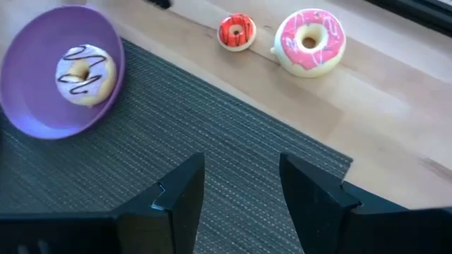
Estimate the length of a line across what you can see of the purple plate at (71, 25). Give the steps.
Real span ≈ 19.4 cm
Edge pixels: (12, 122), (111, 24)
Span in the image = √((111 - 12)² + (122 - 24)²) = 139 px
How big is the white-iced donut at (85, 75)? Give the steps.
Real span ≈ 8.3 cm
Edge pixels: (57, 65), (114, 84)
Span in the image = √((114 - 57)² + (84 - 65)²) = 60 px
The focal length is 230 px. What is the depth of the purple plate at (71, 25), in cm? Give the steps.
Depth = focal length · real span / span in the image = 230 · 19.4 / 139 = 32.1 cm
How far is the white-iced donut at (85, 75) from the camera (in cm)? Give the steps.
Depth = focal length · real span / span in the image = 230 · 8.3 / 60 = 31.8 cm
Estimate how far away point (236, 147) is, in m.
0.291
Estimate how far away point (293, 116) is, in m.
0.286
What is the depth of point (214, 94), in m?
0.306
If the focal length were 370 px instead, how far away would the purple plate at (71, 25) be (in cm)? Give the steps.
Depth = focal length · real span / span in the image = 370 · 19.4 / 139 = 51.6 cm
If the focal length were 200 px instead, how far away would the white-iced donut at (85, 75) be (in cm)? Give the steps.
Depth = focal length · real span / span in the image = 200 · 8.3 / 60 = 27.7 cm
